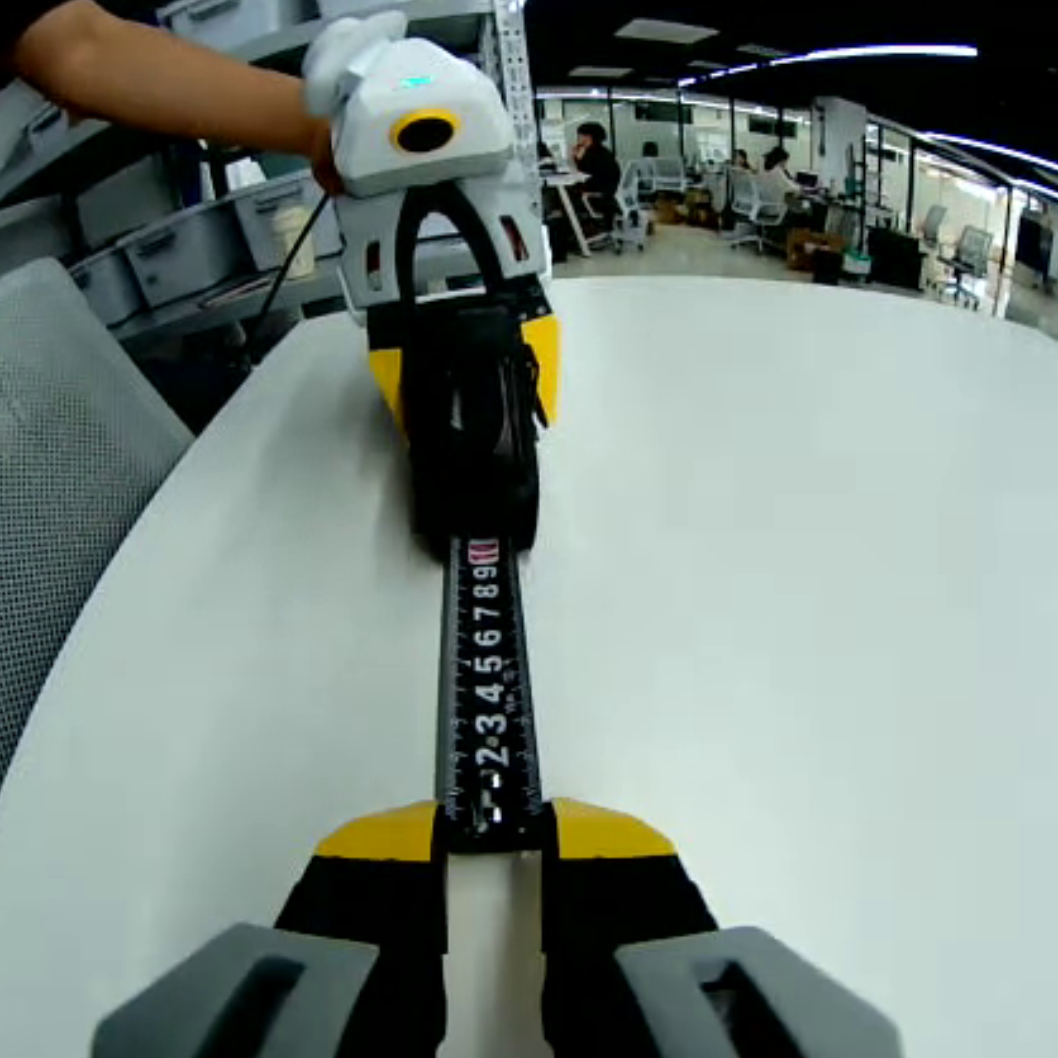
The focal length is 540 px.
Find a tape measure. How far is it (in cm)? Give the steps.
Pixel: (487, 725)
Edge pixels: (440, 697), (531, 692)
Size in the image = √((531 − 440)² + (697 − 692)²) = 91 px
Actual size ≈ 2.5 cm
Distance = focal length × actual size / size in the image = 540 × 2.5 / 91 = 14.8 cm
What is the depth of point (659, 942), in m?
0.06
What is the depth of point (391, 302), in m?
0.21
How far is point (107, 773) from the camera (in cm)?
13.9
